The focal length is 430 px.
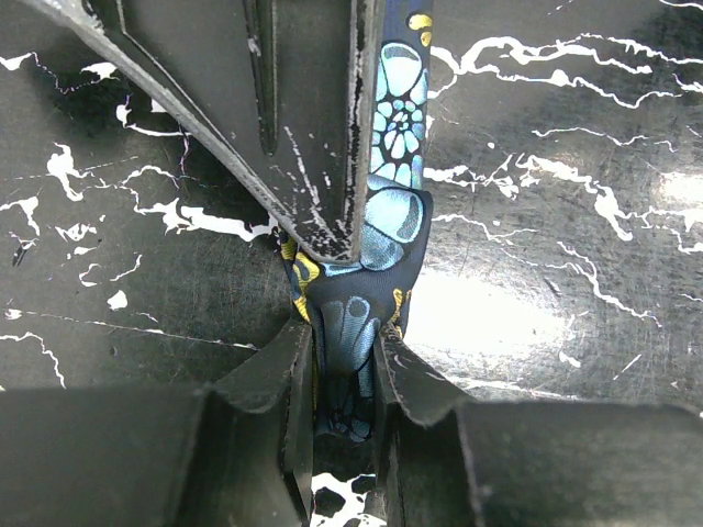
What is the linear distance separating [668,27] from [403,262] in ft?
0.556

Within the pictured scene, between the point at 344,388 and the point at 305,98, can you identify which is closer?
the point at 305,98

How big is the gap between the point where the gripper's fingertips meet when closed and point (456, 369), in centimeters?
4.4

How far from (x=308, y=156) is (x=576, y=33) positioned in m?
0.156

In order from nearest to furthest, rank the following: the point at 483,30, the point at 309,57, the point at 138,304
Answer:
the point at 309,57, the point at 138,304, the point at 483,30

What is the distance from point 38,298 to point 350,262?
120 mm

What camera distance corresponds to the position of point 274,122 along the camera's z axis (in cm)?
8.8

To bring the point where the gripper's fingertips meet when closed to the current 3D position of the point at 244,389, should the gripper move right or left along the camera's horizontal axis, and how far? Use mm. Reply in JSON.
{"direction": "left", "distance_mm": 18}

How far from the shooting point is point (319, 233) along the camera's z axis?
10.2 cm

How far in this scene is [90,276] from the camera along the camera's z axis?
153mm

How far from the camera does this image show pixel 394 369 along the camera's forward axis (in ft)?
0.308

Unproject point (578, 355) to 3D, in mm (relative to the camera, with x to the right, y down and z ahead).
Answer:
(84, 33, 159)

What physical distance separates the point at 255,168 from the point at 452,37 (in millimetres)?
126

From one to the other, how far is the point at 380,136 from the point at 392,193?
0.023m

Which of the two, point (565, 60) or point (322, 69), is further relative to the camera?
point (565, 60)

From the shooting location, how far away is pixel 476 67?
0.573ft

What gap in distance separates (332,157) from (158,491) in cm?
7.3

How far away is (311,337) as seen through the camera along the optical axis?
4.75 inches

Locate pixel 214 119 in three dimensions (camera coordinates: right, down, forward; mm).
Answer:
(-29, -31, 90)

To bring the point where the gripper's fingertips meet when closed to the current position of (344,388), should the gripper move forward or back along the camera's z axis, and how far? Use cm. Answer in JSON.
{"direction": "back", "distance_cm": 2.7}

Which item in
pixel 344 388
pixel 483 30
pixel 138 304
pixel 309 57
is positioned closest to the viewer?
pixel 309 57

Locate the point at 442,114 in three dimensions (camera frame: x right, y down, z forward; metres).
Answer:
(0.036, -0.061, 0.171)

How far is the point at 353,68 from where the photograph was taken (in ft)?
0.259

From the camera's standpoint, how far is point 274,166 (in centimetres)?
9.4

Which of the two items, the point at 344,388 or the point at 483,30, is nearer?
the point at 344,388

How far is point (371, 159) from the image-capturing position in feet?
0.436

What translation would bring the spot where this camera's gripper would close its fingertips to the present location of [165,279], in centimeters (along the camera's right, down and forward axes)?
(-6.6, -1.5, 0.5)
